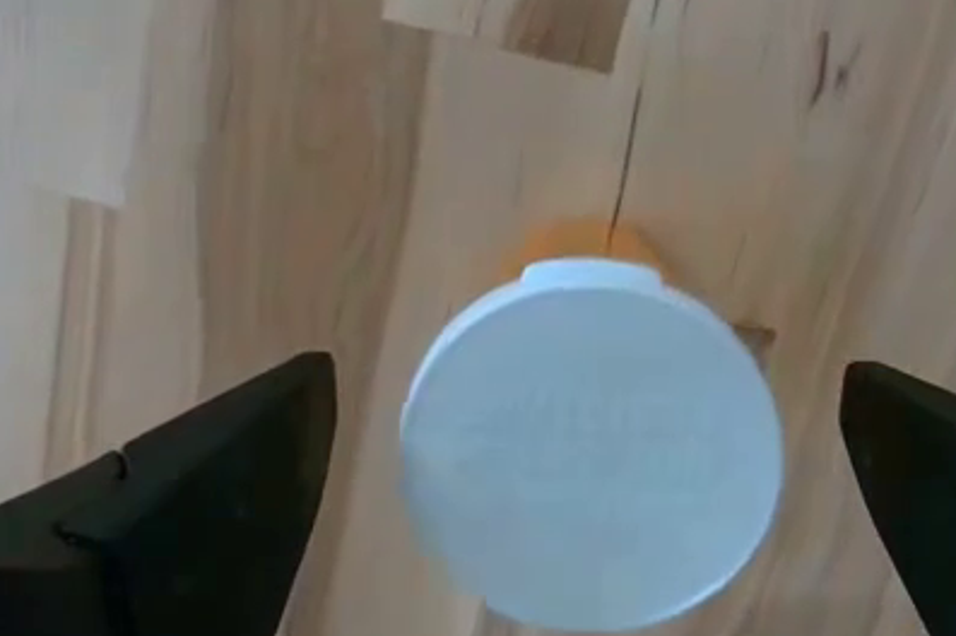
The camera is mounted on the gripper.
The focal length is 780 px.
Jaw opening for the white-capped bottle at (593,456)? A rough figure will do. 4 cm
Give me the range from the camera to the white-capped bottle at (593,456). A rough figure will do. 9 cm
